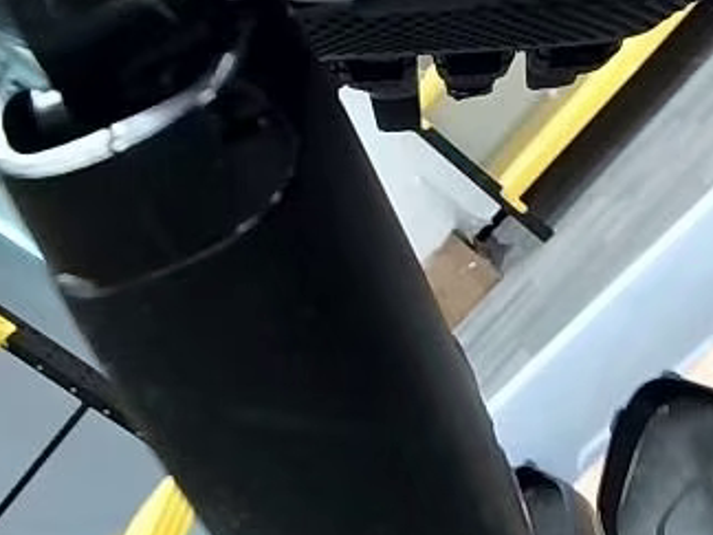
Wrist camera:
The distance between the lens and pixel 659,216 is 137.1 centimetres.
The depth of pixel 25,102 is 6.4 centimetres.
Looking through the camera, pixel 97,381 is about 95.7 centimetres away.
